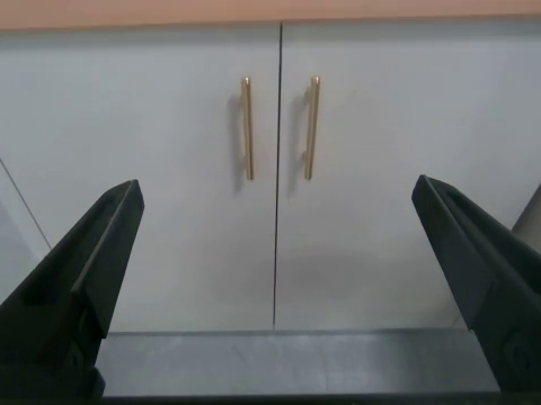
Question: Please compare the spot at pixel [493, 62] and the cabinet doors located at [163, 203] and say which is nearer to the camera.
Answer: the spot at pixel [493, 62]

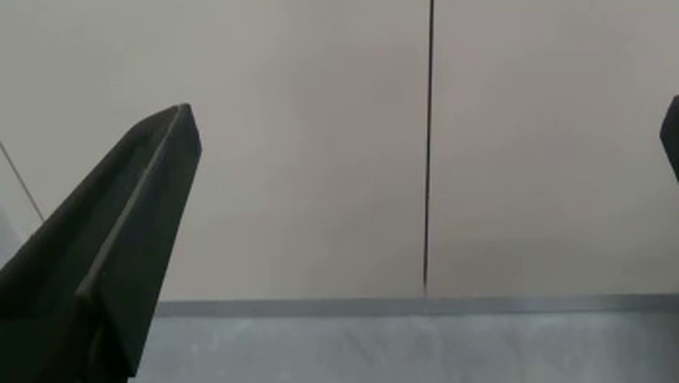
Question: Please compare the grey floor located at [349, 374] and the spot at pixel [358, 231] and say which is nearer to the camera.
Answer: the spot at pixel [358, 231]

